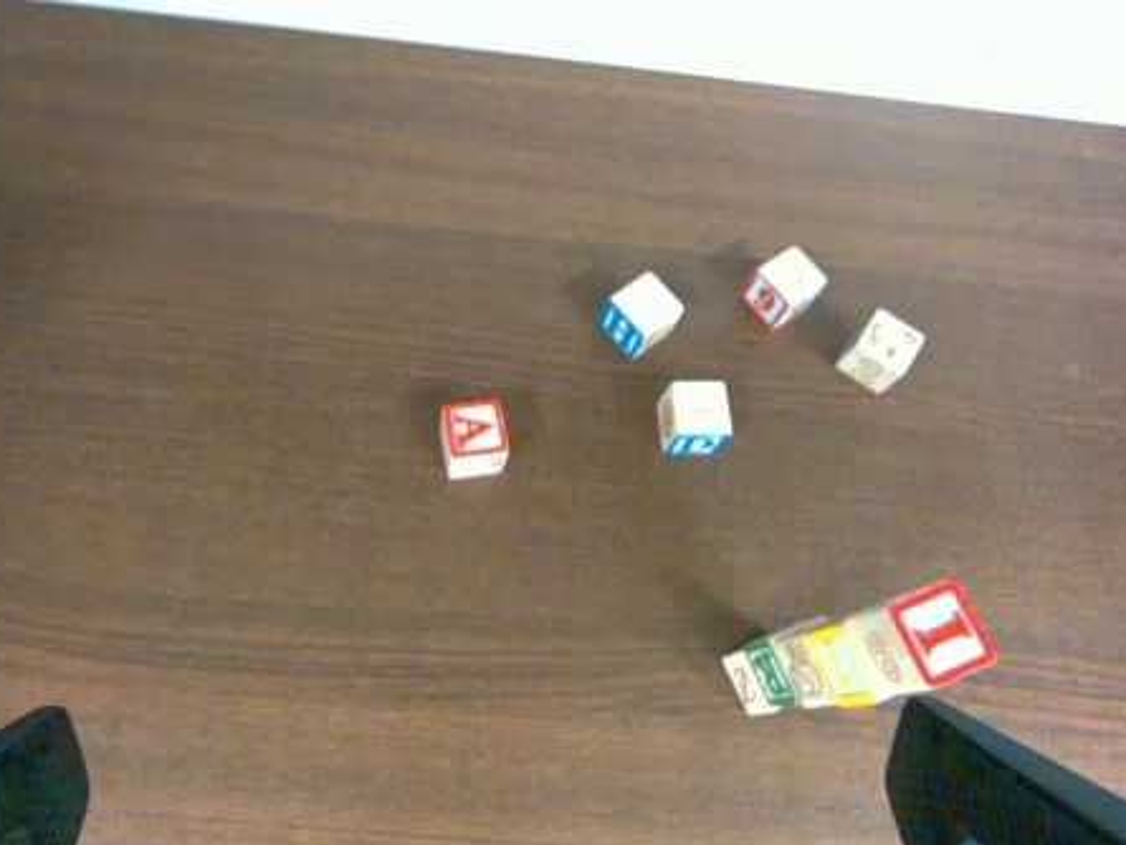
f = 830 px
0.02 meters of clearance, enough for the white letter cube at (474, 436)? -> nope
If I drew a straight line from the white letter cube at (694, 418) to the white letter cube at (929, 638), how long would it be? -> 0.183 meters
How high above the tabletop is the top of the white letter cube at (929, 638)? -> 0.152 meters
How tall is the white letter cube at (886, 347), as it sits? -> 0.032 meters
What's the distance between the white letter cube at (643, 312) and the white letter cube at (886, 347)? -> 0.139 meters
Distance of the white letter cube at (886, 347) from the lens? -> 0.459 meters
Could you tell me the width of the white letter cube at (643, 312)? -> 0.039 meters
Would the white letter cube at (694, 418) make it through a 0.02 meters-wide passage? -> nope
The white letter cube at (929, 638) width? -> 0.038 meters
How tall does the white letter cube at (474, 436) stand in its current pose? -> 0.031 meters
